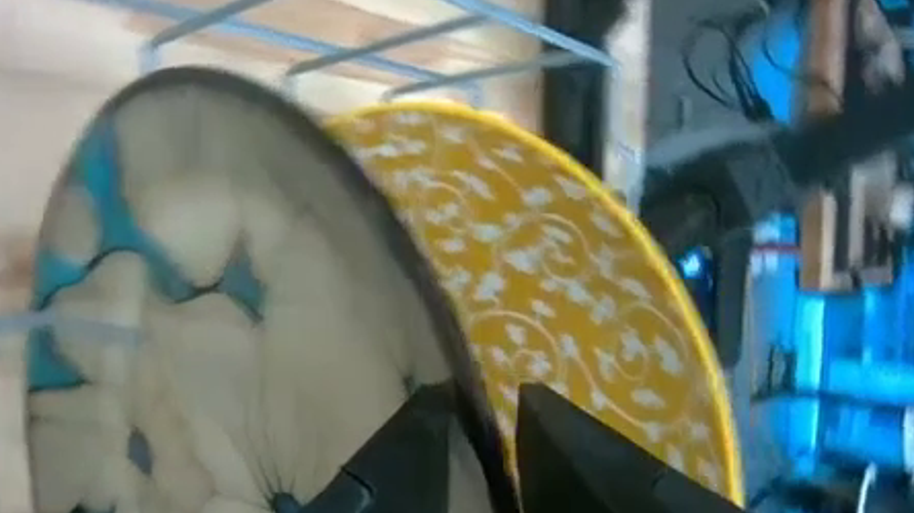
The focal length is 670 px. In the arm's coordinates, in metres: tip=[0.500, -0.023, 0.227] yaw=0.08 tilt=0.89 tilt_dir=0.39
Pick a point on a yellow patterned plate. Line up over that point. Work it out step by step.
Yellow patterned plate: at (582, 323)
Where the gripper would land: (319, 369)
Error right in the picture ≈ 0.074 m
Error up in the picture ≈ 0.003 m
Picture right, in the arm's axes = (cos(yaw), sin(yaw)) = (cos(0.08), sin(0.08)) = (0.997, 0.080)
Picture up, in the arm's axes = (-sin(yaw), cos(yaw)) = (-0.080, 0.997)
Move = error right × picture right + error up × picture up = 0.074 × (0.997, 0.080) + 0.003 × (-0.080, 0.997) = (0.074, 0.009) m
Target = tip + move = (0.500, -0.023) + (0.074, 0.009) = (0.574, -0.014) m
Length of the move = √(0.074² + 0.009²) = 0.075 m
Already lined up (within 0.02 m)? 0.075 ≥ 0.02, so no
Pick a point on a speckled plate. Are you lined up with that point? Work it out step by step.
Speckled plate: at (224, 241)
Where the gripper would land: (319, 369)
Error right in the picture ≈ 0.004 m
Error up in the picture ≈ 0.026 m
Picture right, in the arm's axes = (cos(yaw), sin(yaw)) = (cos(0.08), sin(0.08)) = (0.997, 0.080)
Picture up, in the arm's axes = (-sin(yaw), cos(yaw)) = (-0.080, 0.997)
Move = error right × picture right + error up × picture up = 0.004 × (0.997, 0.080) + 0.026 × (-0.080, 0.997) = (0.002, 0.026) m
Target = tip + move = (0.500, -0.023) + (0.002, 0.026) = (0.502, 0.003) m
Length of the move = √(0.002² + 0.026²) = 0.026 m
Lined up (within 0.02 m)? 0.026 ≥ 0.02, so no
